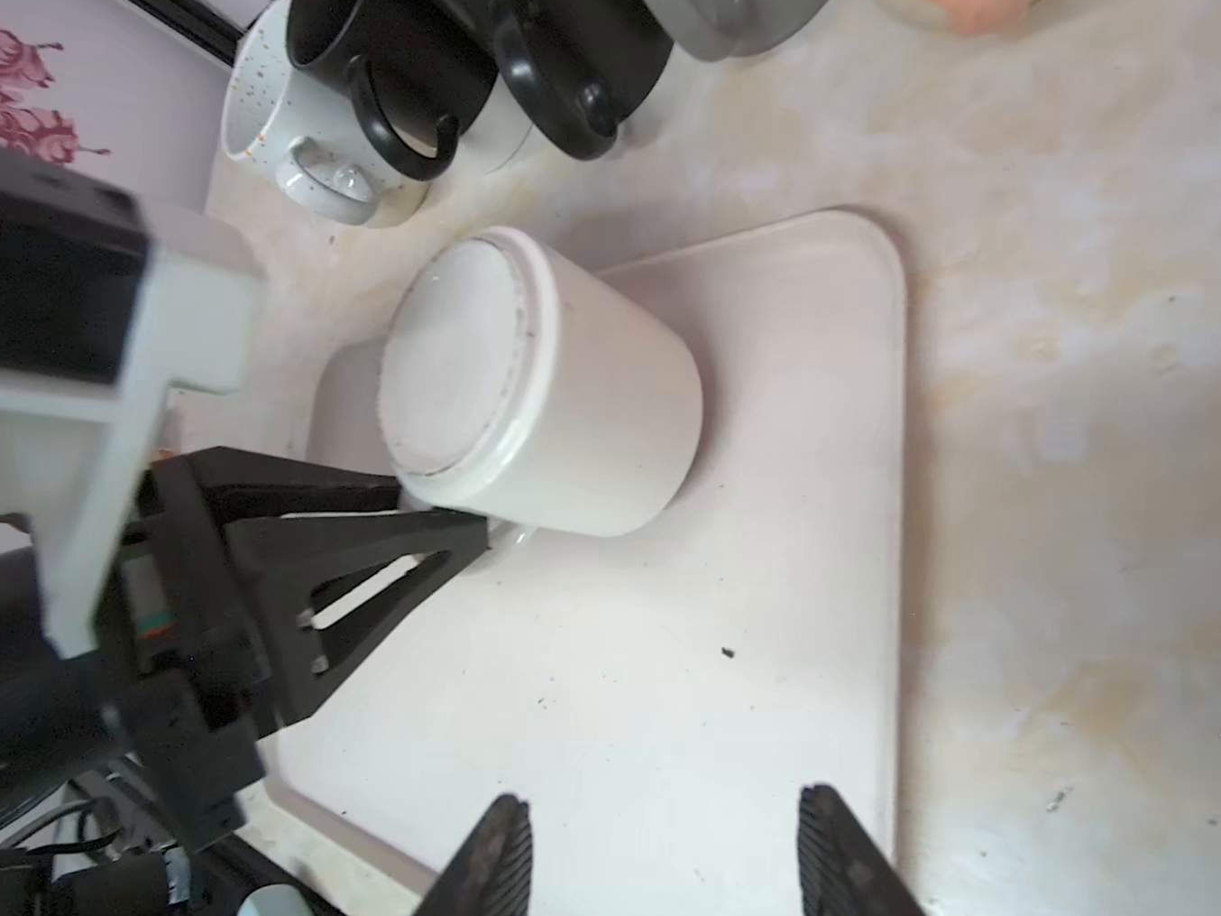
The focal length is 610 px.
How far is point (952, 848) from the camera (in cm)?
17.4
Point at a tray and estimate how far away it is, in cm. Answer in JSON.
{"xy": [658, 677], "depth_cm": 23.7}
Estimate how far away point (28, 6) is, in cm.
59.5
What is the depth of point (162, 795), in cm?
14.8
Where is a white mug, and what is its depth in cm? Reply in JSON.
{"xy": [537, 383], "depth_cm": 16.6}
